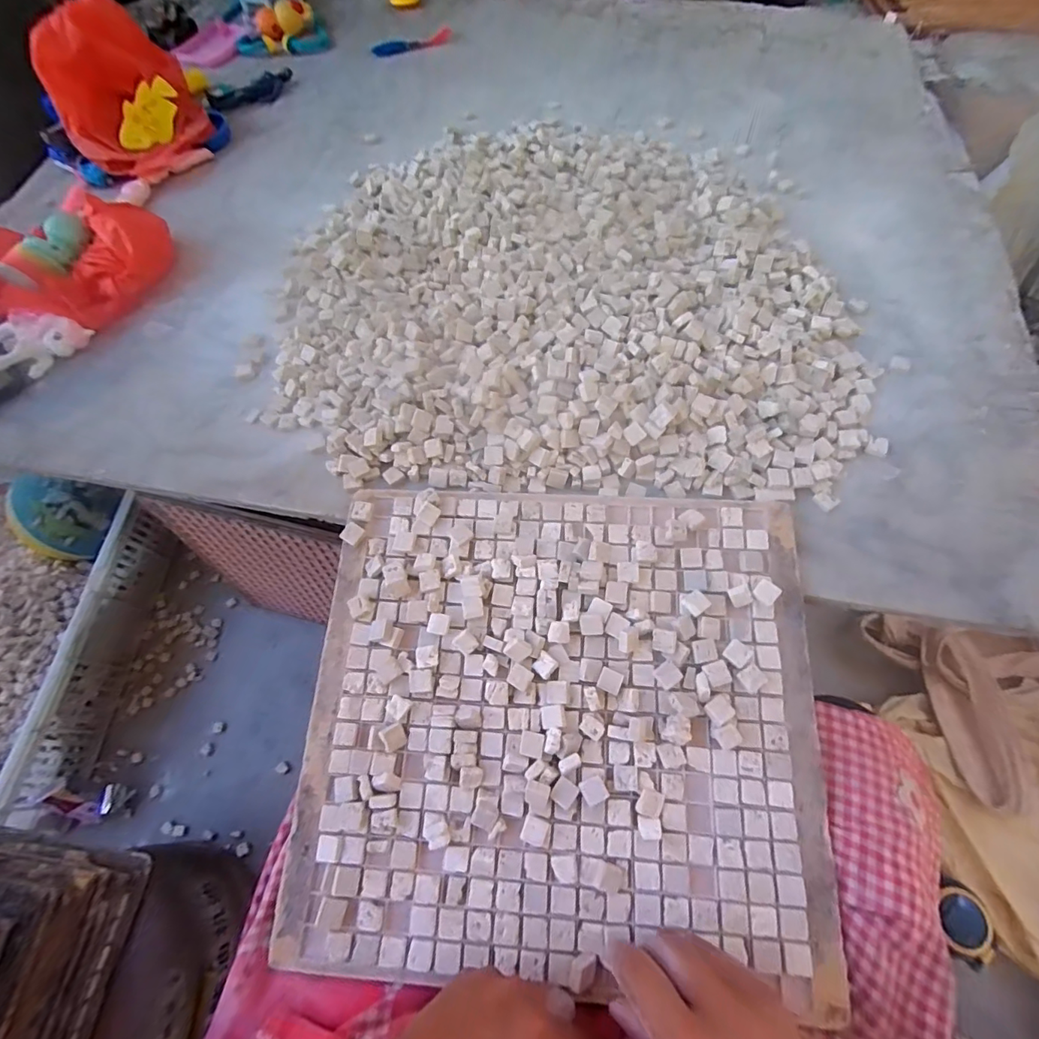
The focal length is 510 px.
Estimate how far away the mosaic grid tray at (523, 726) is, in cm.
36.2
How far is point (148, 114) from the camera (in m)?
0.650
